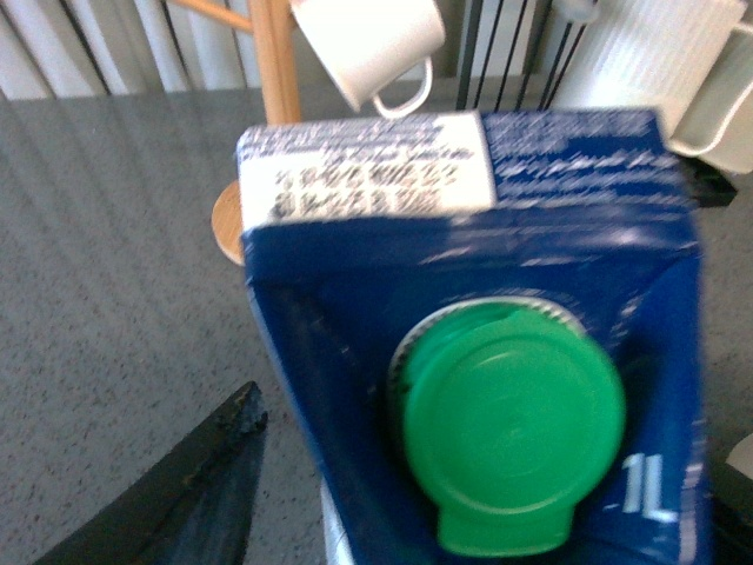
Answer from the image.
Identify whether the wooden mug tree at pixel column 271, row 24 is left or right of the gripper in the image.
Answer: For the wooden mug tree at pixel column 271, row 24, it's left.
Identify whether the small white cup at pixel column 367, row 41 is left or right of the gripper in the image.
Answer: For the small white cup at pixel column 367, row 41, it's left.
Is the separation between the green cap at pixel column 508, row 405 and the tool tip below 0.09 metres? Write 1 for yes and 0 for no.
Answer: 1
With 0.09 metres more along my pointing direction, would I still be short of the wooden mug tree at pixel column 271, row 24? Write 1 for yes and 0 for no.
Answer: 1
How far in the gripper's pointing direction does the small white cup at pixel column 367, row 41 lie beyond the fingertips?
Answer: Something like 0.202 metres.
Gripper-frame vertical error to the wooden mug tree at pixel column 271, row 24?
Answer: The up/down move of the end effector in its own frame that lines it up with the wooden mug tree at pixel column 271, row 24 is 0.068 metres up.
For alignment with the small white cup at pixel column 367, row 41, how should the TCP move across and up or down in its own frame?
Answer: To center the small white cup at pixel column 367, row 41 on the tool axis, the gripper moves 0.013 metres left and 0.059 metres up.
